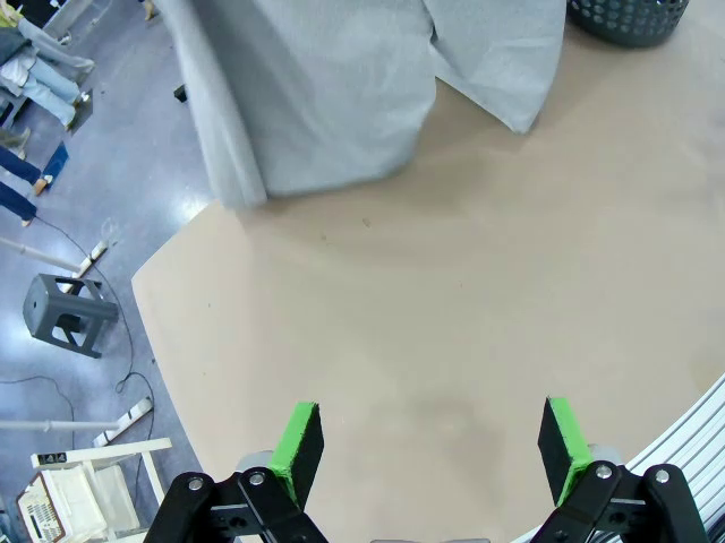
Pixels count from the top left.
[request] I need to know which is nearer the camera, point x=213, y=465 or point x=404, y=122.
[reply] Point x=404, y=122.
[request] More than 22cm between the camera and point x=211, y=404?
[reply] Yes.
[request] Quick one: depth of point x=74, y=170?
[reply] Roughly 226.1cm.
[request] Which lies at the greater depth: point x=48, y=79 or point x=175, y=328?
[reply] Point x=48, y=79.
